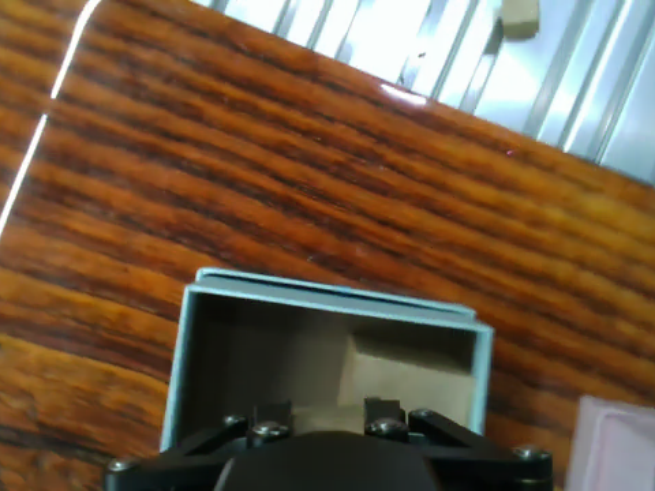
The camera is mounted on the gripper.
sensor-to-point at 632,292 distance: 36.0 cm
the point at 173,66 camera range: 36.4 cm
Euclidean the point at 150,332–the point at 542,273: 23.3 cm
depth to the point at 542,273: 36.1 cm
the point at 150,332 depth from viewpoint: 36.6 cm
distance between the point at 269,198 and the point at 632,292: 22.0 cm
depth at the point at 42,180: 36.6 cm
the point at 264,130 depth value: 36.3 cm
